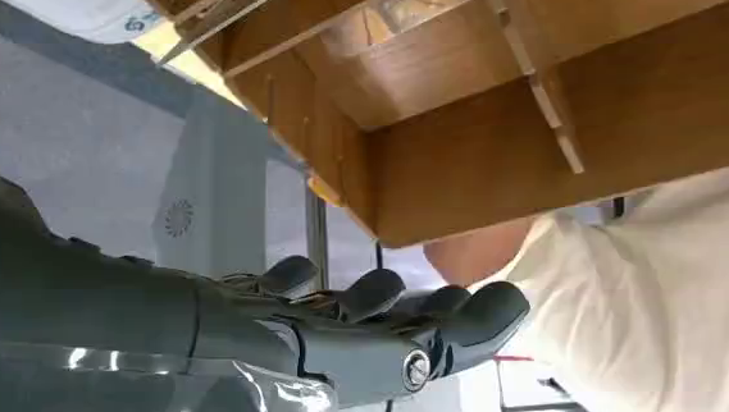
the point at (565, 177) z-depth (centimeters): 23.1
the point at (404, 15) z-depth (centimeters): 22.2
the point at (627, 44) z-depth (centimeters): 23.5
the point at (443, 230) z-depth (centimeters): 25.2
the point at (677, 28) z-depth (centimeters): 22.6
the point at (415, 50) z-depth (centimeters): 24.5
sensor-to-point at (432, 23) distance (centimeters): 23.4
